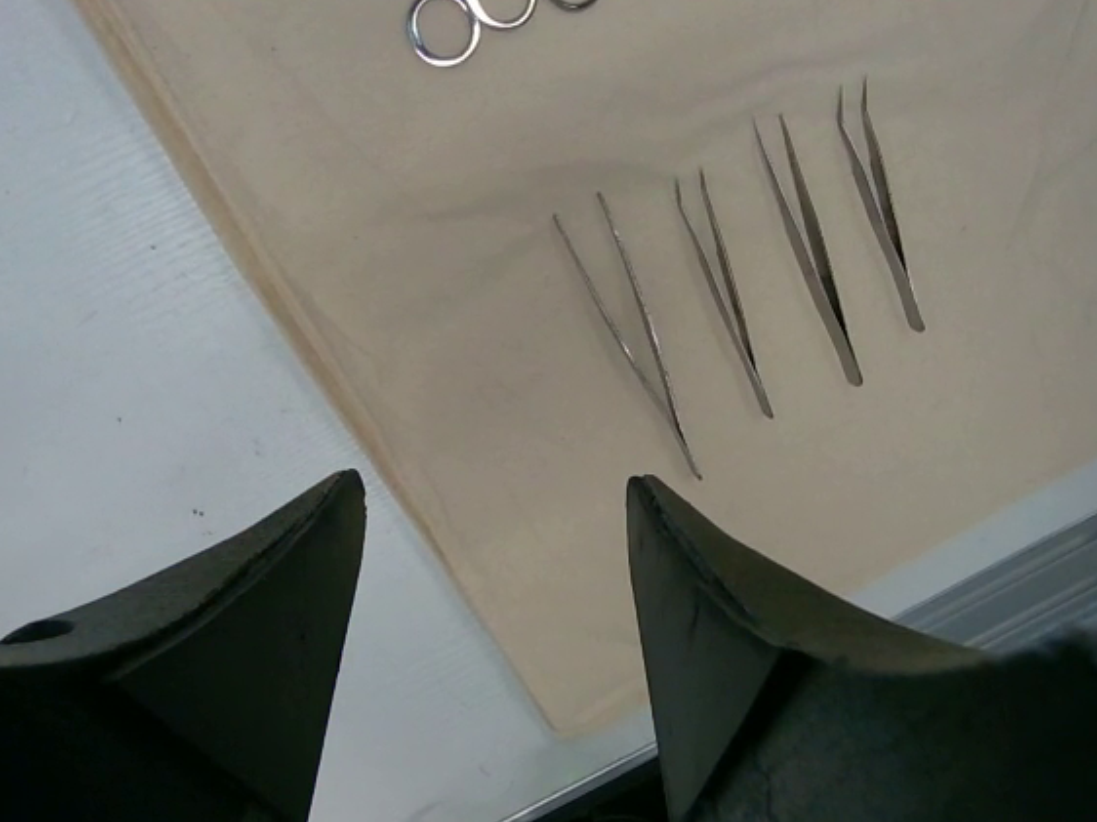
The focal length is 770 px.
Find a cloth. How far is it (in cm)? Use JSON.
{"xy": [381, 188], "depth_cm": 30.7}
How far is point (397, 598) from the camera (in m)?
0.36
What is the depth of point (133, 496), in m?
0.33
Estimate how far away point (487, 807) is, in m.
0.41
